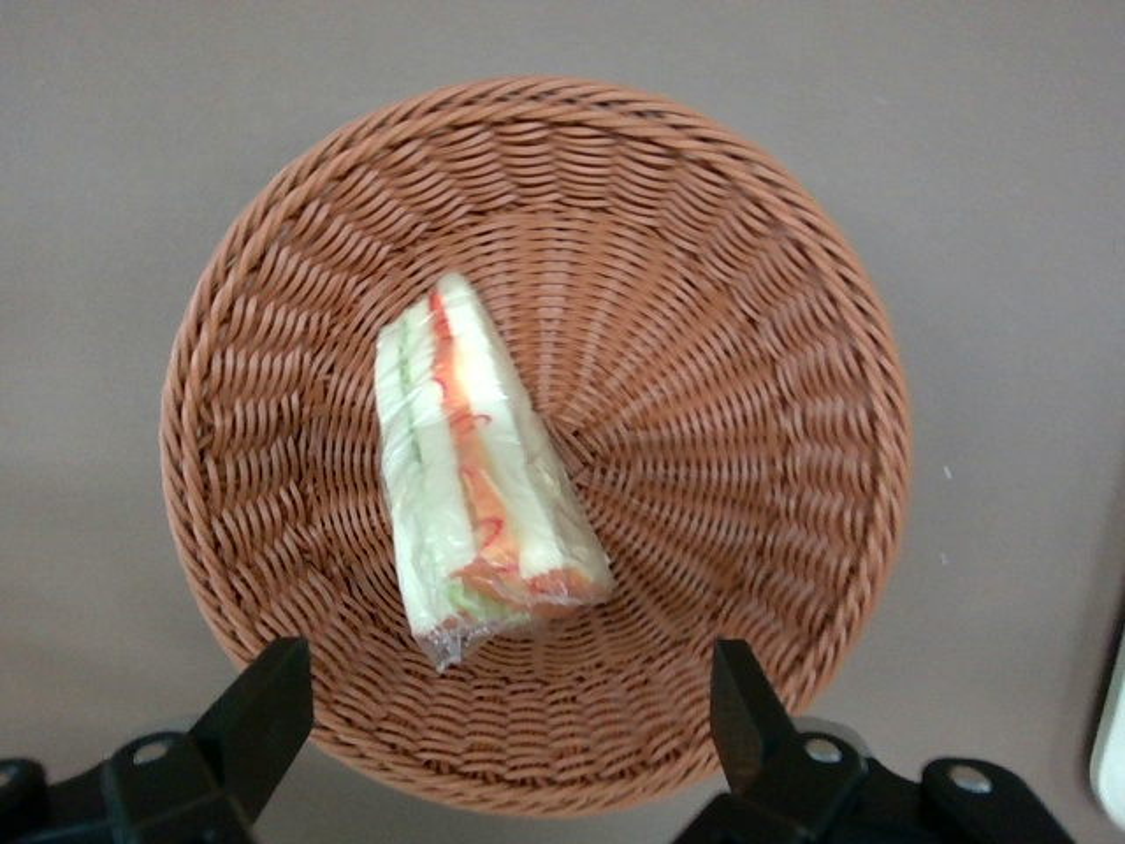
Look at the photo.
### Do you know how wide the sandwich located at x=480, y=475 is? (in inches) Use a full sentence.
A grasp on the sandwich located at x=480, y=475 requires a jaw opening of about 2.4 in.

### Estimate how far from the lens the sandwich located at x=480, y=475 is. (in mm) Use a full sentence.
Along the camera's viewing axis, the sandwich located at x=480, y=475 is 207 mm out.

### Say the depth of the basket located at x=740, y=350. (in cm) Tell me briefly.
The basket located at x=740, y=350 sits 29.7 cm from the camera.

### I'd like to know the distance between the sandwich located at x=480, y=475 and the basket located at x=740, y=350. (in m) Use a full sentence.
The segment joining the sandwich located at x=480, y=475 and the basket located at x=740, y=350 has a length of 0.145 m.

